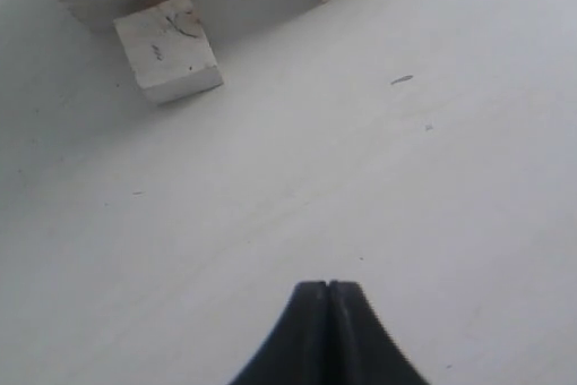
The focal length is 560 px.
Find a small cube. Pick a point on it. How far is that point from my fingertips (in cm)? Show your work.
Where the fingertips would meet: pixel (334, 323), depth ≈ 12.0 cm
Small cube: pixel (164, 41), depth ≈ 28.1 cm
Forward = object depth − fingertip depth = 28.1 − 12.0 = 16.1 cm
Right of the fingertips ≈ -8.3 cm
Down from the fingertips ≈ -9.9 cm
Distance = √(forward² + right² + down²) = √(16.1² + (-8.3)² + (-9.9)²) = 20.6 cm
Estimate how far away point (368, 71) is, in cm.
32.9
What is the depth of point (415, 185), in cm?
32.6
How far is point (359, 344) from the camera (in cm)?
8.9
